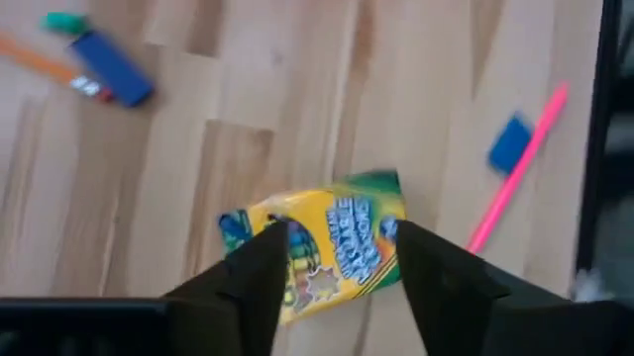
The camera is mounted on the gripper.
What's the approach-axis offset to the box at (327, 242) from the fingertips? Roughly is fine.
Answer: I'd say 7 cm.
